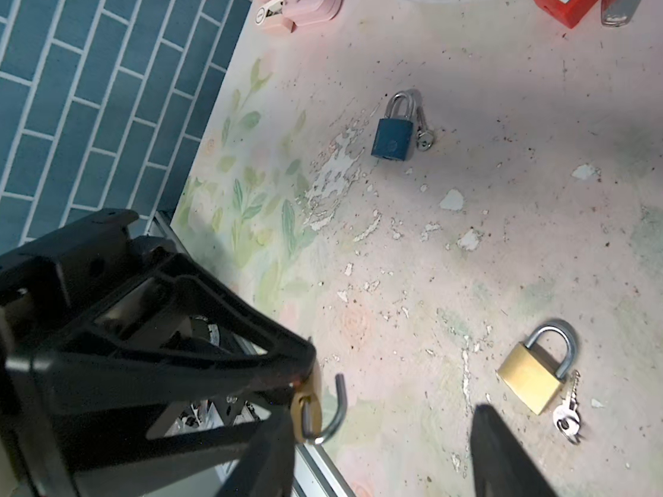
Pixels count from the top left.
Question: If this photo is mirrored horizontally, which side of the small padlock @ 526,375 will the blue padlock @ 395,133 be on, right or left?
1) left 2) right
Answer: 2

Question: With x increasing to the right across the image, is the x-coordinate of the small padlock @ 526,375 greater than that of the blue padlock @ 395,133?
1) yes 2) no
Answer: 1

